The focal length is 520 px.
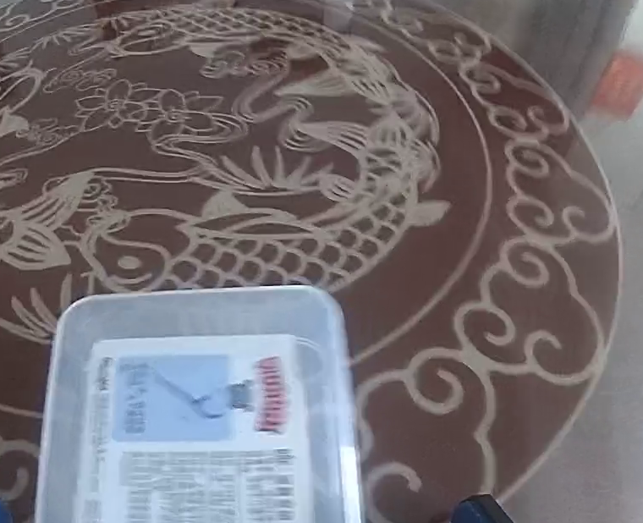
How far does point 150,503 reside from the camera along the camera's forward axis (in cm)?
7.7

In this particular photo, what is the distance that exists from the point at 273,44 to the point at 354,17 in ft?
0.171

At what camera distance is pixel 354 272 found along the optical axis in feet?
0.495

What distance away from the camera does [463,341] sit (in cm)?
14.1

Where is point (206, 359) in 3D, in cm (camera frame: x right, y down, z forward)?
(-2.1, 1.8, 9.4)

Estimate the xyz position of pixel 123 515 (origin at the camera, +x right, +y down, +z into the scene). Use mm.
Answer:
(-33, 42, 75)

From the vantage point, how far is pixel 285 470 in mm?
84

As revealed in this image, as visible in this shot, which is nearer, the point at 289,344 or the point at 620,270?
the point at 289,344

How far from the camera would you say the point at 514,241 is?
0.544 feet

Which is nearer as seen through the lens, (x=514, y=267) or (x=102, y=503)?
(x=102, y=503)

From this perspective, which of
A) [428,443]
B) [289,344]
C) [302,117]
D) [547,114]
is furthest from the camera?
[547,114]

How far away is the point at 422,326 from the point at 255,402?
66 millimetres

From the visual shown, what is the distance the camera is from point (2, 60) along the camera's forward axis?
213 millimetres

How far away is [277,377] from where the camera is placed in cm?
9.4

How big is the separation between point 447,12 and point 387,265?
188 millimetres

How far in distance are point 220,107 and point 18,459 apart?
14.2cm

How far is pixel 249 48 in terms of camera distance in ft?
0.717

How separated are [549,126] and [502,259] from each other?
8.8 cm

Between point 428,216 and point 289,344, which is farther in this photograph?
point 428,216

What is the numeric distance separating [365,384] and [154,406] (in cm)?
6.0

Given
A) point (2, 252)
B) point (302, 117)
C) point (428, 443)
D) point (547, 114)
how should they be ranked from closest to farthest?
point (428, 443), point (2, 252), point (302, 117), point (547, 114)

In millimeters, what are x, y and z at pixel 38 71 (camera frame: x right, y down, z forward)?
(-125, -94, 206)

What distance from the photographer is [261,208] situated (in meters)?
0.162
